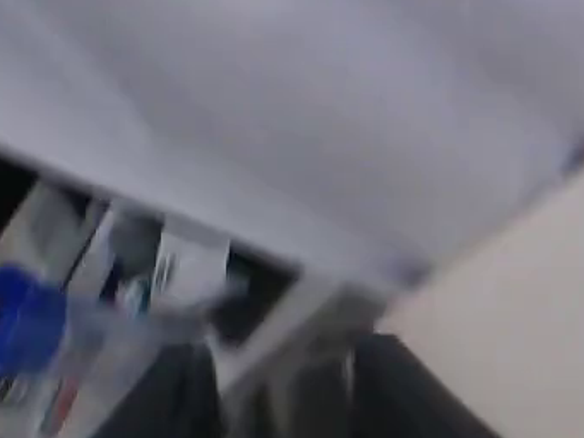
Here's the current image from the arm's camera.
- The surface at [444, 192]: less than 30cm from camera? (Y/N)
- N
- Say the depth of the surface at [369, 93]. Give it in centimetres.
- 40.2cm
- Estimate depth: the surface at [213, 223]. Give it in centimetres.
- 41.4cm
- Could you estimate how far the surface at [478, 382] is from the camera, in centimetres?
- 45.8cm
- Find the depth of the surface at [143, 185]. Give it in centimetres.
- 39.6cm
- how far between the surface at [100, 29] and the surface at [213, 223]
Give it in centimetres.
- 11.2cm
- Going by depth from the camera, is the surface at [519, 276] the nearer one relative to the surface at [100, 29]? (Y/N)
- N
